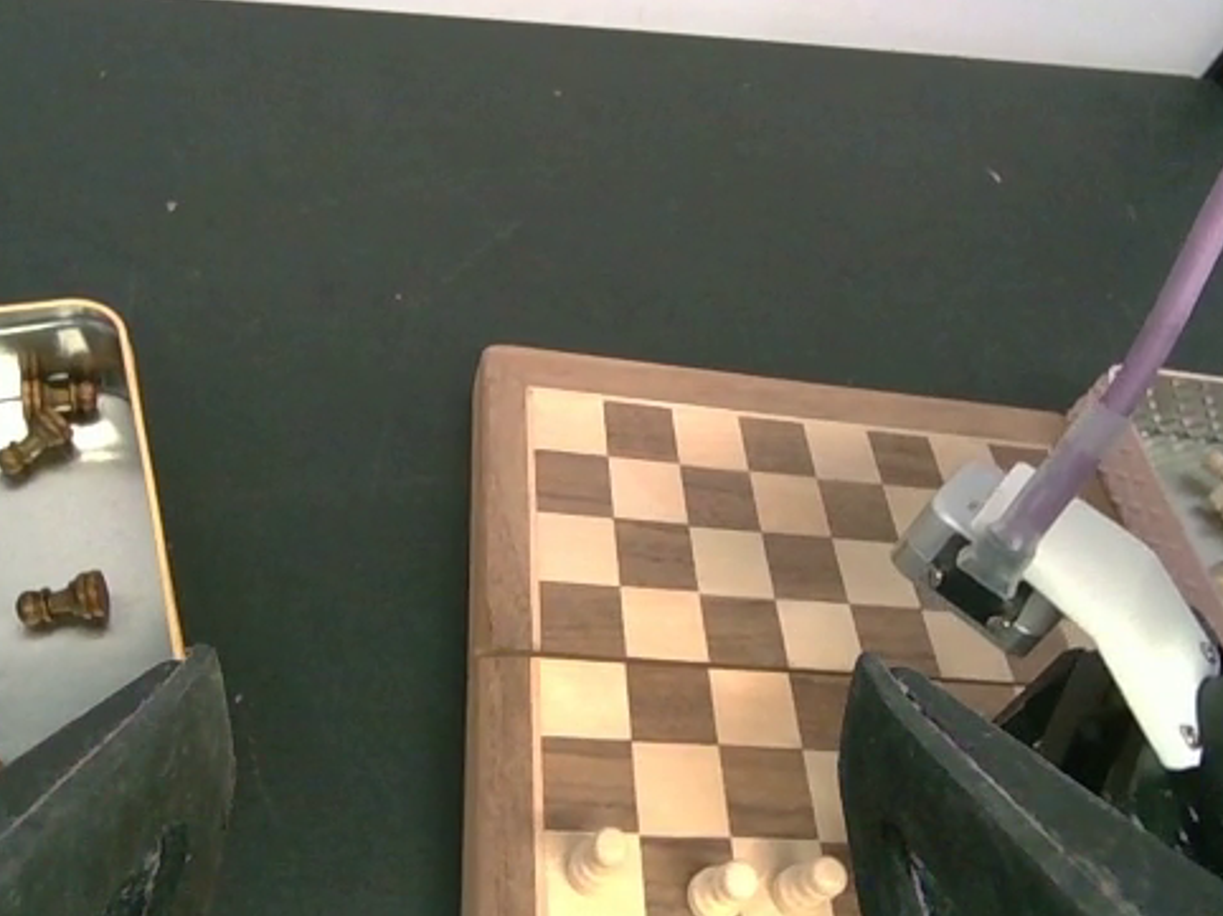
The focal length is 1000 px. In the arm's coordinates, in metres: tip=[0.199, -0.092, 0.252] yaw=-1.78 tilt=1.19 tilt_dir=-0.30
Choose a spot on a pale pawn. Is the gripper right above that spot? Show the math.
Pale pawn: at (719, 894)
Spot straight below the gripper: below the image
Offset right in the image ≈ 0.098 m
Offset up in the image ≈ 0.041 m
Image right, in the arm's axes = (cos(yaw), sin(yaw)) = (cos(-1.78), sin(-1.78)) = (-0.208, -0.978)
Image up, in the arm's axes = (-sin(yaw), cos(yaw)) = (0.978, -0.208)
Move = offset right × image right + offset up × image up = 0.098 × (-0.208, -0.978) + 0.041 × (0.978, -0.208) = (0.020, -0.104) m
Target = tip + move = (0.199, -0.092) + (0.020, -0.104) = (0.219, -0.196) m
Length of the move = √(0.020² + (-0.104)²) = 0.106 m
Lined up (within 0.02 m)? 0.106 ≥ 0.02, so no
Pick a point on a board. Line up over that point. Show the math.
Board: at (686, 584)
Spot straight below the gripper: below the image
Offset right in the image ≈ 0.103 m
Offset up in the image ≈ 0.153 m
Image right, in the arm's axes = (cos(yaw), sin(yaw)) = (cos(-1.78), sin(-1.78)) = (-0.208, -0.978)
Image up, in the arm's axes = (-sin(yaw), cos(yaw)) = (0.978, -0.208)
Move = offset right × image right + offset up × image up = 0.103 × (-0.208, -0.978) + 0.153 × (0.978, -0.208) = (0.128, -0.133) m
Target = tip + move = (0.199, -0.092) + (0.128, -0.133) = (0.327, -0.225) m
Length of the move = √(0.128² + (-0.133)²) = 0.185 m
Already lined up (within 0.02 m)? 0.185 ≥ 0.02, so no
